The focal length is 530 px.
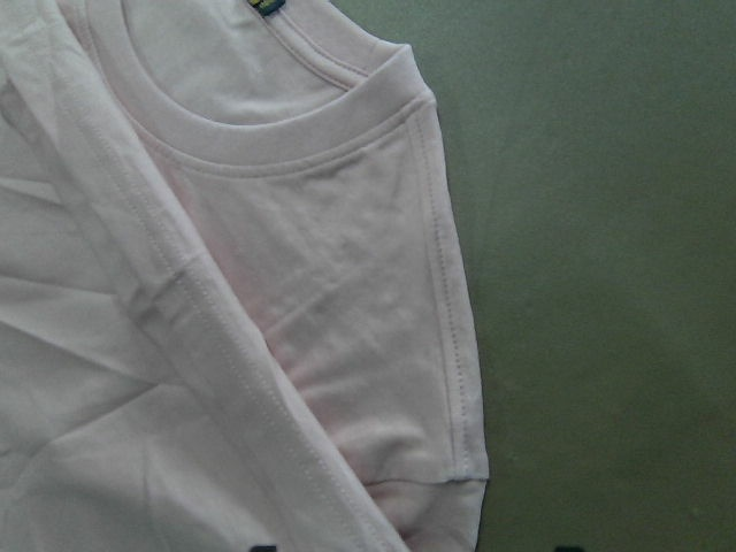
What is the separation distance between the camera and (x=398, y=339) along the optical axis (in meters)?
0.189

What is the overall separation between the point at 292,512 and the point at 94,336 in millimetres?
104

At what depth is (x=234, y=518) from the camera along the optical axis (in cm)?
19.0

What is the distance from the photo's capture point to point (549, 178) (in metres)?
0.186

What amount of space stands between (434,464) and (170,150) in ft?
0.520

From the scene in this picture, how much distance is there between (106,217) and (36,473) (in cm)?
10.4

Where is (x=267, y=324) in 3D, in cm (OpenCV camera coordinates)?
(-3.8, 1.9, 20.0)

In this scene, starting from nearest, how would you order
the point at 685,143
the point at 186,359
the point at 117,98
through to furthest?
the point at 685,143 → the point at 186,359 → the point at 117,98

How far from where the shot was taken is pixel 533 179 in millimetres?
187

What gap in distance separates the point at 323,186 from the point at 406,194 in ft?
0.104

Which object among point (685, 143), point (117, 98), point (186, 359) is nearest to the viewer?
point (685, 143)

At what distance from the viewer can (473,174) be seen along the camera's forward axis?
19.1cm

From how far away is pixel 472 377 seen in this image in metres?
0.182

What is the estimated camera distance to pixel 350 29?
8.15 inches

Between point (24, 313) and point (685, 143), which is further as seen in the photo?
point (24, 313)

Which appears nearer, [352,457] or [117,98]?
[352,457]

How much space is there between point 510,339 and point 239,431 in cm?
10.2

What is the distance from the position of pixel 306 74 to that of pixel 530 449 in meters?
0.160

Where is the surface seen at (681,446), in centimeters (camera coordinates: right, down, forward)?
(9.9, 5.5, 16.8)

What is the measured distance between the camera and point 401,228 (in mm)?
193

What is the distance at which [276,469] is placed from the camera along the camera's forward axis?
0.187 meters

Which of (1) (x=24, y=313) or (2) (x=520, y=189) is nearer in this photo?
(2) (x=520, y=189)

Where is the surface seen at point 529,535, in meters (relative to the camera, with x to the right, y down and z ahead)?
(0.052, 0.085, 0.173)
